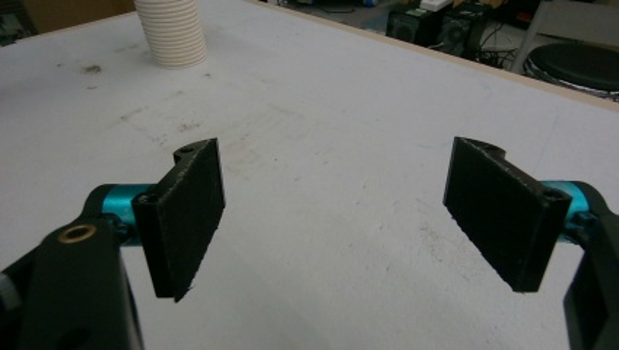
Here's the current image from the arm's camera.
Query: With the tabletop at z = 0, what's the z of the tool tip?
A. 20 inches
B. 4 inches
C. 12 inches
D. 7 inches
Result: B. 4 inches
